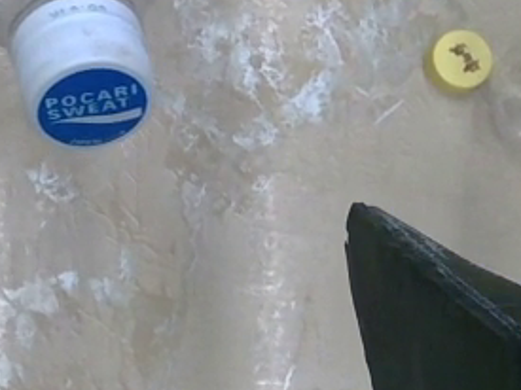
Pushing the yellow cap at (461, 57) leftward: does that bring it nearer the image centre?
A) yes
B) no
A
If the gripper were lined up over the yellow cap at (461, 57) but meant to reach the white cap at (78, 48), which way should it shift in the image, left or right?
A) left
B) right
A
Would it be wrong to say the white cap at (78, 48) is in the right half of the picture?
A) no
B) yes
B
